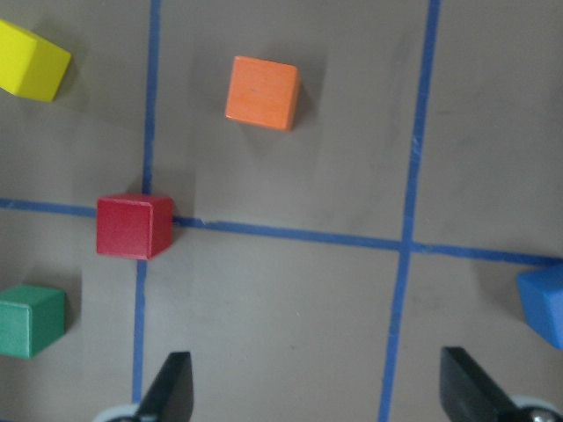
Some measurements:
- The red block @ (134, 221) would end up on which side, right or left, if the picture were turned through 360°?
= left
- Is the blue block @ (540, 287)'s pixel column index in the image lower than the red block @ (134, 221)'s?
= no
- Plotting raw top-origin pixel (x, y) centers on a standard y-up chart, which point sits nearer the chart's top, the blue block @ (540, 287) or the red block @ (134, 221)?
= the blue block
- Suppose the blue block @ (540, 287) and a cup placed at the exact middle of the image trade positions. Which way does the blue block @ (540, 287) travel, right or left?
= left
